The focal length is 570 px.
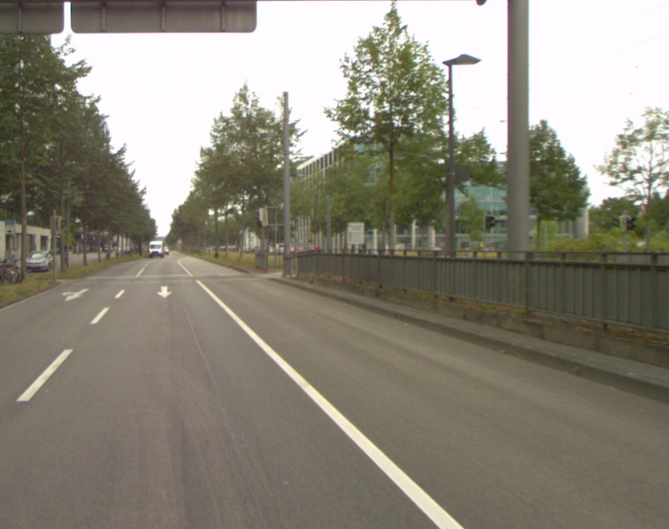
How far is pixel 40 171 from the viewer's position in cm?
2815

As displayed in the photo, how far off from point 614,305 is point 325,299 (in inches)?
374

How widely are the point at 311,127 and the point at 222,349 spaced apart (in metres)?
27.2

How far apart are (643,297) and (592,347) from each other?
2.80 feet

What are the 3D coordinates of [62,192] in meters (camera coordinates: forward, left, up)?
(30.53, 15.83, 4.25)

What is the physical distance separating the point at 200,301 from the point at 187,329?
5.46m

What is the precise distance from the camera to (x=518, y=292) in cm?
942

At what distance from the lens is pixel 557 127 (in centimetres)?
4994

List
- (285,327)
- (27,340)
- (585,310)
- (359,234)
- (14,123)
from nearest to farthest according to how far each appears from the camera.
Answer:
(585,310), (27,340), (285,327), (14,123), (359,234)

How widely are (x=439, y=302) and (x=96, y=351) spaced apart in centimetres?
659

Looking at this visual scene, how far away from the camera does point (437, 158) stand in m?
35.5

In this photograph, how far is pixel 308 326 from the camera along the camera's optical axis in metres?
11.8

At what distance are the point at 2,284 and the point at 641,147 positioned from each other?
38.3 m

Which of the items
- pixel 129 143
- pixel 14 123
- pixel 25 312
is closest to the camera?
pixel 25 312

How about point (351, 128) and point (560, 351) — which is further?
point (351, 128)

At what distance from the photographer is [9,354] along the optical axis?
8.29 m

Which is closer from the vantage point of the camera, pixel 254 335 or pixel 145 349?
pixel 145 349

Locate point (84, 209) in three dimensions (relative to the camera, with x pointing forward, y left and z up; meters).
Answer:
(38.12, 17.97, 3.99)

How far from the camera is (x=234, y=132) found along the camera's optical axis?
34.8 m

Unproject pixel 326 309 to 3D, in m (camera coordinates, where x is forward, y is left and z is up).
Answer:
(14.86, 0.36, -1.12)

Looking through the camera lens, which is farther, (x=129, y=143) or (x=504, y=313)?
(x=129, y=143)

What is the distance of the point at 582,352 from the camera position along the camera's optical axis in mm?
8214

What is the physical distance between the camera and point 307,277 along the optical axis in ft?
70.3
